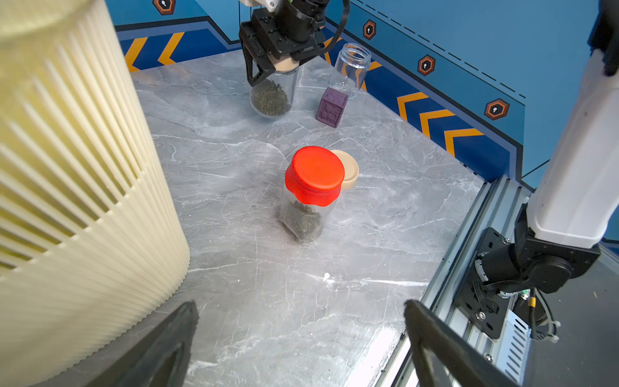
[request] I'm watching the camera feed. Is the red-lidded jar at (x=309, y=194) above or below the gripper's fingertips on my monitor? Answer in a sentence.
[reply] The red-lidded jar at (x=309, y=194) appears above the gripper's fingertips in the frame.
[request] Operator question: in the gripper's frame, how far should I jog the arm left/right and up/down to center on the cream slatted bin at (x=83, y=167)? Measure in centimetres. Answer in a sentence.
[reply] The in-plane displacement from the gripper axis to the cream slatted bin at (x=83, y=167) amounts to 9.6 cm to the left and 5.4 cm up.
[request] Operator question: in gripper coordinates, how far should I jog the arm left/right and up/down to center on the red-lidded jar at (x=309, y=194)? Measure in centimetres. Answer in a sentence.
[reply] The alignment correction needed for the red-lidded jar at (x=309, y=194) in the gripper's own frame is 0.8 cm to the right and 2.9 cm down.
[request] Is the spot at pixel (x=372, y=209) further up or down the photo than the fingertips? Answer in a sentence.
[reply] In the photo, the spot at pixel (x=372, y=209) appears further up.
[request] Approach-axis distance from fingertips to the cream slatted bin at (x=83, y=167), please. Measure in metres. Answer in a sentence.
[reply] The axial distance from the jaws to the cream slatted bin at (x=83, y=167) is 0.026 m.
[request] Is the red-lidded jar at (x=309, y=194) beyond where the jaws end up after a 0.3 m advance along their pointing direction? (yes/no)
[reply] no
